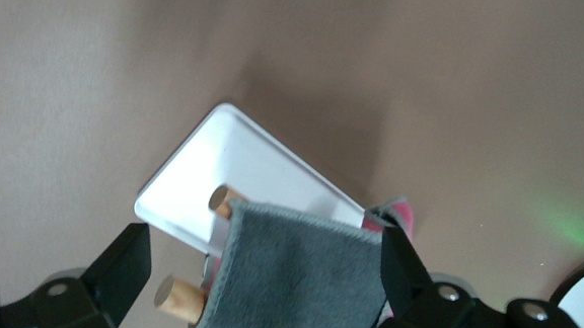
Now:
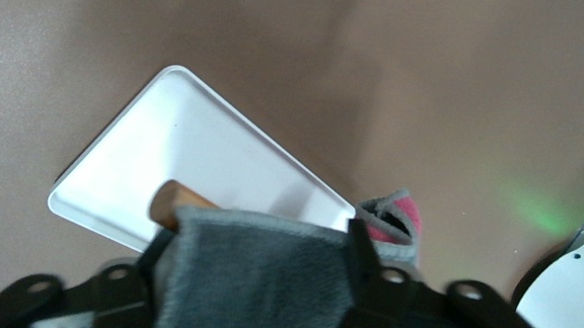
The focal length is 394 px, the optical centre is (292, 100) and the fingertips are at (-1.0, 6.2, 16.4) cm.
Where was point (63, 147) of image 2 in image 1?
[143, 167]
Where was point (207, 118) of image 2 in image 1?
[248, 144]
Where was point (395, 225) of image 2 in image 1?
[392, 222]
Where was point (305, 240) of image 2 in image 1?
[327, 231]
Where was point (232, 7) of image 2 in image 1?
[265, 58]
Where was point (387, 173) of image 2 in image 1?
[403, 187]
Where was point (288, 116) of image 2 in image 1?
[313, 141]
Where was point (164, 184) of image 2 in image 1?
[218, 188]
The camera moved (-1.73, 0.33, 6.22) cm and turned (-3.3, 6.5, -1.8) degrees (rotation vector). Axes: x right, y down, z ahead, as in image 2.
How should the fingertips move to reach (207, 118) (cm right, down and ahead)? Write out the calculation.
Same point in image 1: (248, 144)
Lens distortion: small
Corrected for the turn = (248, 144) rotated by (3.3, -6.5, 1.8) degrees = (201, 120)
Shift in x = 201 − 207 = -6 px, too small to triangulate
Depth by eye ≈ 23.1 cm
Right of the camera = (x − centre x) × depth / focal length = (207 − 292) × 23.1 / 394 = -5.0 cm
Down from the camera = (y − centre y) × depth / focal length = (118 − 100) × 23.1 / 394 = 1.1 cm
Offset = (right, down, depth) − fingertips = (-5.0, 1.1, 23.1) − (-1.0, 6.2, 16.4) = (-4.0, -5.1, 6.7) cm
Between the fingers? no
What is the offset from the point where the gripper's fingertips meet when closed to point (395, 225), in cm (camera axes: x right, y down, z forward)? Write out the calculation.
Same point in image 1: (392, 222)
Lens distortion: small
Corrected for the turn = (392, 222) rotated by (3.3, -6.5, 1.8) degrees = (341, 198)
Shift in x = 341 − 395 = -54 px
Pixels from centre = 341 − 292 = 49 px
Depth = (focal length × move right − pixels from centre × move ahead) / shift = (394 × (-1.73) − 49 × 6.22) / (-54) = (-681.62 − 304.78) / (-54) = -986.4 / (-54) = 18.3 cm
Right of the camera = (x − centre x) × depth / focal length = (395 − 292) × 18.3 / 394 = 4.8 cm
Down from the camera = (y − centre y) × depth / focal length = (225 − 100) × 18.3 / 394 = 5.8 cm
Offset = (right, down, depth) − fingertips = (4.8, 5.8, 18.3) − (-1.0, 6.2, 16.4) = (5.8, -0.4, 1.9) cm
Between the fingers? no
